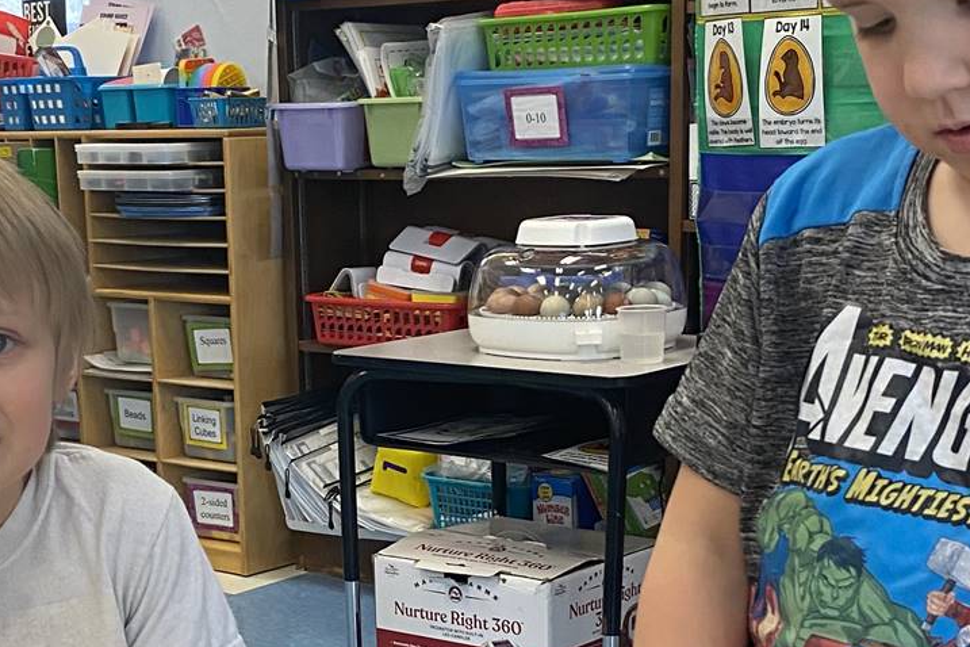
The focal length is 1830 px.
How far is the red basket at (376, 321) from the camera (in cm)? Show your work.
Opposite edges: (309, 322), (467, 319)
True size ≈ 33.9 cm
Apparent size = √((467 - 309)² + (322 - 319)²) = 158 px
Distance = focal length · true size / apparent size = 1830 · 33.9 / 158 = 392.6 cm
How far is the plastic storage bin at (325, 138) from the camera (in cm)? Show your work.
Opposite edges: (276, 136), (365, 136)
True size ≈ 19.2 cm
Apparent size = 365 - 276 = 89 px
Distance = focal length · true size / apparent size = 1830 · 19.2 / 89 = 394.8 cm
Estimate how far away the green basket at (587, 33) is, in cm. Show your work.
Opposite edges: (484, 41), (668, 32)
True size ≈ 35.3 cm
Apparent size = √((668 - 484)² + (41 - 32)²) = 184 px
Distance = focal length · true size / apparent size = 1830 · 35.3 / 184 = 351.1 cm
